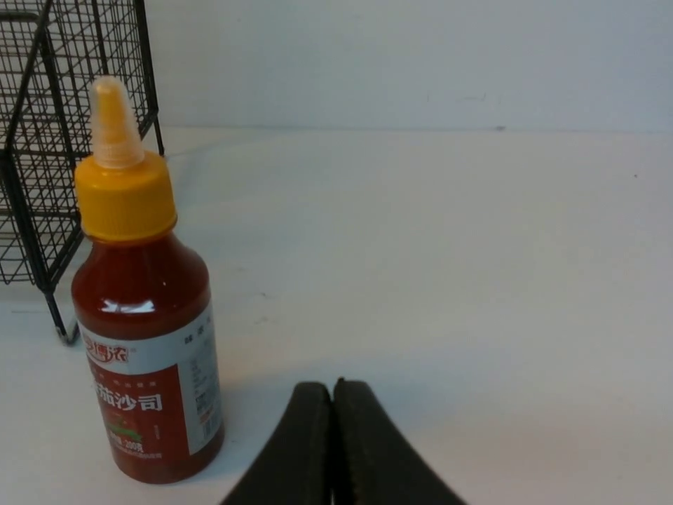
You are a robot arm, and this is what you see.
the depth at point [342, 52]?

21.8 in.

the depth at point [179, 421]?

10.4 in.

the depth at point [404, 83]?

22.5 in.

